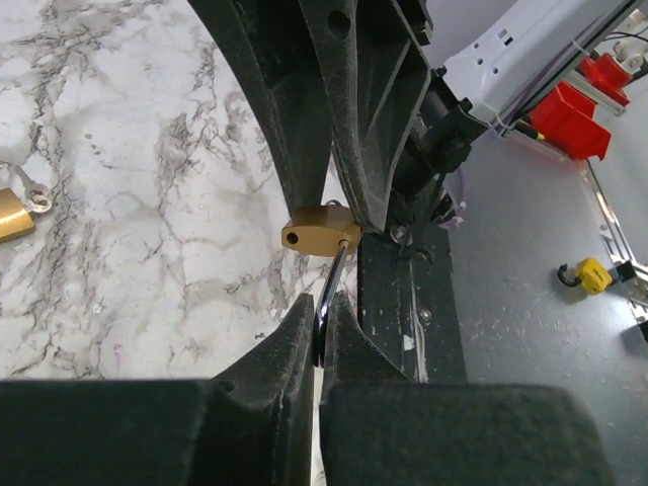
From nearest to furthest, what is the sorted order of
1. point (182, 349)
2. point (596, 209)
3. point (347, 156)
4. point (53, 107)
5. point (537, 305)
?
point (347, 156), point (182, 349), point (53, 107), point (537, 305), point (596, 209)

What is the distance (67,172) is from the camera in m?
0.366

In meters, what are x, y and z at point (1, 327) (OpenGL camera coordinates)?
(-0.206, -0.054, -0.287)

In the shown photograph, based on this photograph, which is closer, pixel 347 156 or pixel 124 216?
pixel 347 156

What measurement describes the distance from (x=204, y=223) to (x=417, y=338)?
236 mm

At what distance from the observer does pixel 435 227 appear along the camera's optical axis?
1.810ft

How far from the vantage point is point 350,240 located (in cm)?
17.2

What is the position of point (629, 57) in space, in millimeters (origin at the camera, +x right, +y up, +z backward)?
(865, 526, -1196)

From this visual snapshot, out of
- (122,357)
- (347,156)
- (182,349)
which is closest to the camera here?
(347,156)

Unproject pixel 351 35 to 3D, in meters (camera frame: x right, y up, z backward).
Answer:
(0.010, 0.070, -0.148)

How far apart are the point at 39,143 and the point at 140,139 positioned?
80mm

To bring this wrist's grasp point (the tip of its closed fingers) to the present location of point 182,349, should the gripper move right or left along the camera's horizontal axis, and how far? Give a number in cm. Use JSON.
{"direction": "left", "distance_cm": 10.5}

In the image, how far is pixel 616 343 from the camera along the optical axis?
0.607 meters

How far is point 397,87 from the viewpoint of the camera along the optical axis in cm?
19.2

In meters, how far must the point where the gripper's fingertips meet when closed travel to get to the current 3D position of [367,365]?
0.064

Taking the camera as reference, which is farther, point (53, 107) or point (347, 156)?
point (53, 107)

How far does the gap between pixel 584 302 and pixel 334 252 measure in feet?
1.965

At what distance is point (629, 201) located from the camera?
2.320 metres

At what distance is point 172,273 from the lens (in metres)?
0.361

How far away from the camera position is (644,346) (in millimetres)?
640

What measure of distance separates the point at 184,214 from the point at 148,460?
384mm

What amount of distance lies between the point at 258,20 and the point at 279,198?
296mm

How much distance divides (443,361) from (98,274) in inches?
12.73

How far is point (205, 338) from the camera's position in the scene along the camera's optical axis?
13.53 inches

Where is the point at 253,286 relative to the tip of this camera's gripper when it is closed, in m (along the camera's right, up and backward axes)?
(-0.061, -0.017, -0.240)

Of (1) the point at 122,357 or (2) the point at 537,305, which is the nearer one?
(1) the point at 122,357

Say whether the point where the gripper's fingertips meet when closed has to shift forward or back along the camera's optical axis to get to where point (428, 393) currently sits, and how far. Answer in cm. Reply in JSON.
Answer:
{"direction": "back", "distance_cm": 11.6}
